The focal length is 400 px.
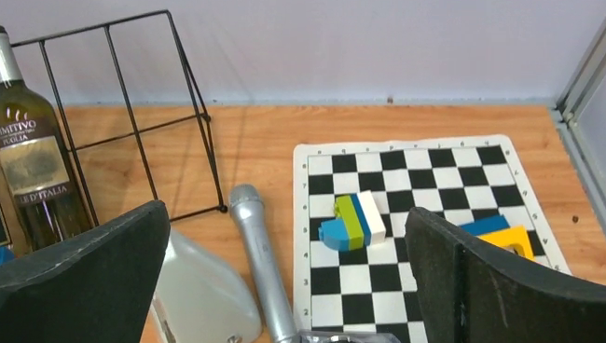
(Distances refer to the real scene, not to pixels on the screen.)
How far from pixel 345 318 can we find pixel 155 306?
225mm

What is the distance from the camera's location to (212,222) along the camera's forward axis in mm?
565

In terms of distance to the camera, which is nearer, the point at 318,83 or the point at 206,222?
the point at 206,222

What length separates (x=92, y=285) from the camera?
0.097 meters

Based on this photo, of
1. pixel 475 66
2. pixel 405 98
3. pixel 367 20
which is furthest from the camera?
pixel 405 98

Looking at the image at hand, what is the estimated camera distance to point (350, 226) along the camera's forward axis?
51.3 centimetres

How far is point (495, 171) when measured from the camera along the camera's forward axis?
58.8cm

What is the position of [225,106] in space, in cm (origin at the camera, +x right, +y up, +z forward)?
(-13.9, 11.6, 71.1)

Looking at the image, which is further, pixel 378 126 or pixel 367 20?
pixel 378 126

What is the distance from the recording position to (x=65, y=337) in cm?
8.7

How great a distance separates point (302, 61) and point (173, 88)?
0.246m

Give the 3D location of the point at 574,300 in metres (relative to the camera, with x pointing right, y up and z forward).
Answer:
(0.040, -0.019, 0.058)

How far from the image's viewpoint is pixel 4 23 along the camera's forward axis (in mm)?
640

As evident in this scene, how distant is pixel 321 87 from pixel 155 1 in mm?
299

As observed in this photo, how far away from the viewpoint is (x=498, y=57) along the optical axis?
2.094ft

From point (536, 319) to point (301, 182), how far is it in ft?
1.753

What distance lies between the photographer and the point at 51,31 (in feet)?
2.119

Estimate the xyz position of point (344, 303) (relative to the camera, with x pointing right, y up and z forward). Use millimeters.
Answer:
(50, -158, 483)

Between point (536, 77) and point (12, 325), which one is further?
point (536, 77)

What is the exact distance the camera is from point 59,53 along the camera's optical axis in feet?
2.235

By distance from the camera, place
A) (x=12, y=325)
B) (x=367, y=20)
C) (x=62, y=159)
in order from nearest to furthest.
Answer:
(x=12, y=325), (x=62, y=159), (x=367, y=20)

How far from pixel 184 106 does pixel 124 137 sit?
117mm

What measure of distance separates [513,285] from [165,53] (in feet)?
2.262
